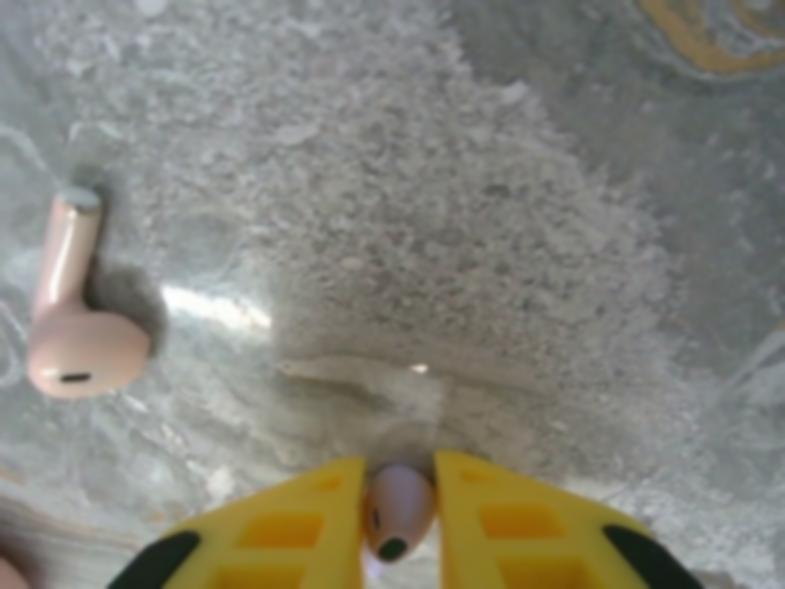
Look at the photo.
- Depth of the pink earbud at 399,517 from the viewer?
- About 3.3 in
